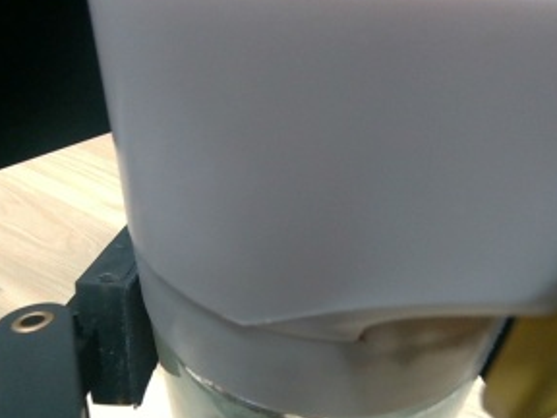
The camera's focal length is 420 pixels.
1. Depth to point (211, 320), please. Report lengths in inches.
Looks like 2.4in.
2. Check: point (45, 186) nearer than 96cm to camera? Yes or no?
Yes.
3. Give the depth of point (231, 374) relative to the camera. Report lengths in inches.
Maybe 2.6in.
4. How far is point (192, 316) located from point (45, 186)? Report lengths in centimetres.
I'd say 43.9cm.
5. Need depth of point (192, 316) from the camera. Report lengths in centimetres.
About 6.4cm from the camera.
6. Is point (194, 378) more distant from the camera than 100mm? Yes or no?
No.
